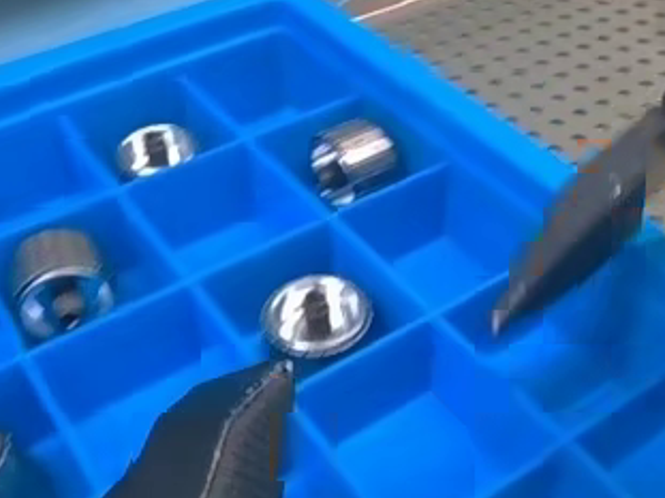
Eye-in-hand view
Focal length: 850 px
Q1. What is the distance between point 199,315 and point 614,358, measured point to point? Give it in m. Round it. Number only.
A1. 0.13

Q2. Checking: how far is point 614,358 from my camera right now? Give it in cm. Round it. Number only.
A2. 25

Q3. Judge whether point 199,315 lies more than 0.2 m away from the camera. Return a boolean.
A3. True

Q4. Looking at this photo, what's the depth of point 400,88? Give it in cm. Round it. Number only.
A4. 31

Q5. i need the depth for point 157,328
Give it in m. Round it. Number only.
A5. 0.26

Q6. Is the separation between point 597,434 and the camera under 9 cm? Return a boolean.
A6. False

